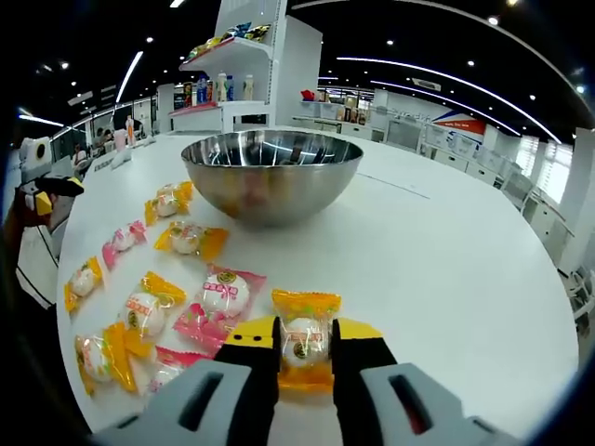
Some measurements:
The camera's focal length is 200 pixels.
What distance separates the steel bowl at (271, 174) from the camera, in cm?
Roughly 13 centimeters.
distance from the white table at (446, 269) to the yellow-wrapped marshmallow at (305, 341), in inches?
Around 7 inches.
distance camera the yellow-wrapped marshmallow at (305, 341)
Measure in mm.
Approximately 90 millimeters.
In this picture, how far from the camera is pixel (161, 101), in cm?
I'd estimate 474 centimeters.
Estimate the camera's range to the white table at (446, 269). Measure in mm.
It's about 176 millimeters away.
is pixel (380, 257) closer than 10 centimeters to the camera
nope
